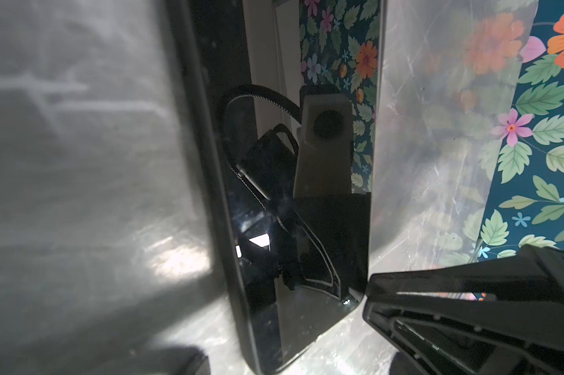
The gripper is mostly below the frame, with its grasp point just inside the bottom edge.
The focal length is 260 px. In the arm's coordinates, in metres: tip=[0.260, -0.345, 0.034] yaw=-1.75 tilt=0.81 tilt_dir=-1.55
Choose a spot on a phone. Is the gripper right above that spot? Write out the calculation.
Phone: at (297, 246)
Going straight down, the gripper lands at: (261, 338)
Error right in the picture ~ 0.018 m
Error up in the picture ~ 0.034 m
Picture right, in the arm's axes = (cos(yaw), sin(yaw)) = (cos(-1.75), sin(-1.75)) = (-0.178, -0.984)
Picture up, in the arm's axes = (-sin(yaw), cos(yaw)) = (0.984, -0.178)
Move = error right * picture right + error up * picture up = 0.018 * (-0.178, -0.984) + 0.034 * (0.984, -0.178) = (0.030, -0.024) m
Target = tip + move = (0.260, -0.345) + (0.030, -0.024) = (0.290, -0.369) m
Length of the move = sqrt(0.030**2 + (-0.024)**2) = 0.038 m
Lined up (within 0.02 m)? 0.038 >= 0.02, so no
